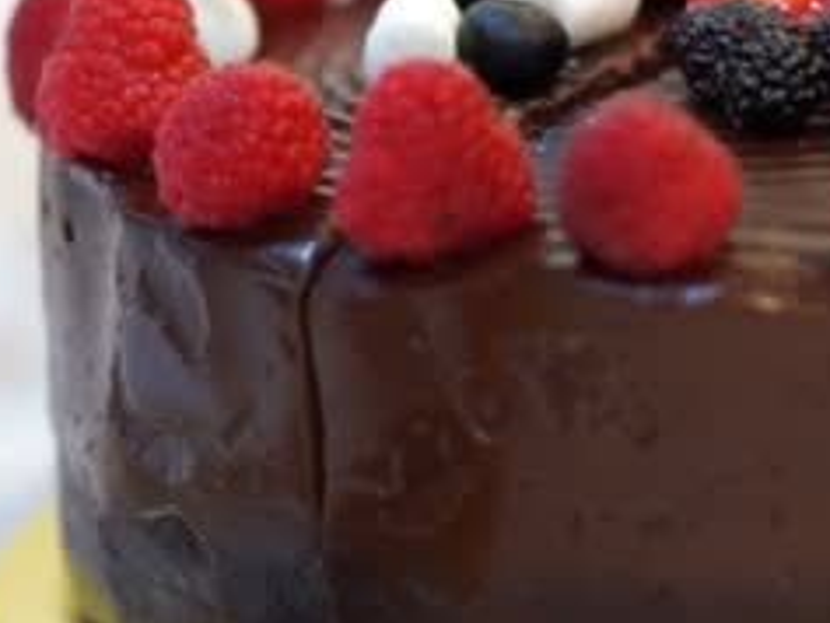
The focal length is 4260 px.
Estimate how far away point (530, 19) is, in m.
0.55
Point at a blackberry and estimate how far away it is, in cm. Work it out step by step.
Pixel: (747, 68)
Endpoints: (674, 19), (814, 113)
Size in pixels = √((814 - 674)² + (113 - 19)²) = 169 px
Actual size ≈ 2.1 cm
Depth = focal length · actual size / size in pixels = 4260 · 2.1 / 169 = 52.9 cm
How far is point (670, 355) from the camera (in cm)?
49.4
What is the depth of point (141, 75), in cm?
54.2
